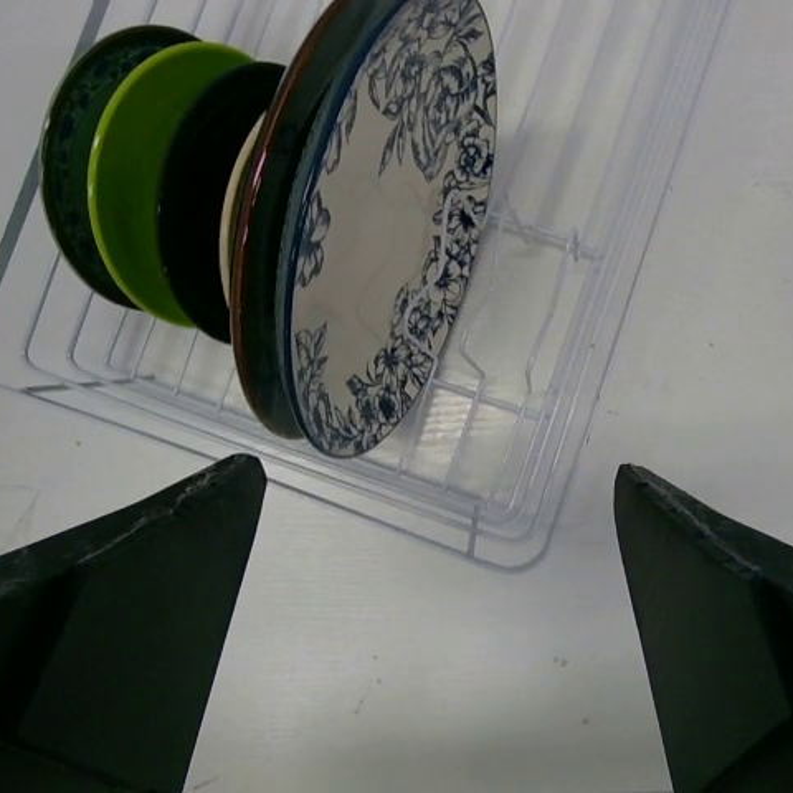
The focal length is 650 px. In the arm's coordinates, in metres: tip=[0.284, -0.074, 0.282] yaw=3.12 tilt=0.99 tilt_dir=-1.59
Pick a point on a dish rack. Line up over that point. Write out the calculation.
Dish rack: pixel (598, 75)
Going straight down, the gripper lands at: (458, 472)
Offset right in the picture ≈ 0.092 m
Offset up in the picture ≈ 0.261 m
Picture right, in the arm's axes = (cos(yaw), sin(yaw)) = (cos(3.12), sin(3.12)) = (-1.000, 0.022)
Picture up, in the arm's axes = (-sin(yaw), cos(yaw)) = (-0.022, -1.000)
Move = offset right × picture right + offset up × picture up = 0.092 × (-1.000, 0.022) + 0.261 × (-0.022, -1.000) = (-0.098, -0.259) m
Target = tip + move = (0.284, -0.074) + (-0.098, -0.259) = (0.186, -0.333) m
Distance to move = √((-0.098)² + (-0.259)²) = 0.277 m
Already lined up (within 0.02 m)? 0.277 ≥ 0.02, so no
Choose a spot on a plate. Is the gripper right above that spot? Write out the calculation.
Plate: pixel (389, 197)
Going straight down, the gripper lands at: (458, 472)
Offset right in the picture ≈ -0.029 m
Offset up in the picture ≈ 0.122 m
Picture right, in the arm's axes = (cos(yaw), sin(yaw)) = (cos(3.12), sin(3.12)) = (-1.000, 0.022)
Picture up, in the arm's axes = (-sin(yaw), cos(yaw)) = (-0.022, -1.000)
Move = offset right × picture right + offset up × picture up = -0.029 × (-1.000, 0.022) + 0.122 × (-0.022, -1.000) = (0.026, -0.123) m
Target = tip + move = (0.284, -0.074) + (0.026, -0.123) = (0.310, -0.197) m
Distance to move = √(0.026² + (-0.123)²) = 0.126 m
Lined up (within 0.02 m)? 0.126 ≥ 0.02, so no
